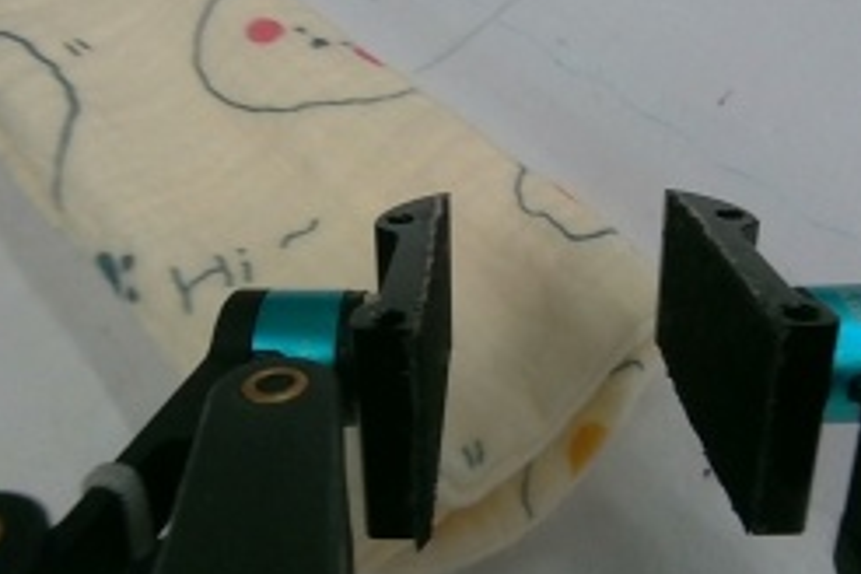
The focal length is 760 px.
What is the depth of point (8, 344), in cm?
15.7
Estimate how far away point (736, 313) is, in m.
0.08
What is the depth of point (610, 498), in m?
0.12
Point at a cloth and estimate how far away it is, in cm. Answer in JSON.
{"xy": [208, 134], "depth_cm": 14.5}
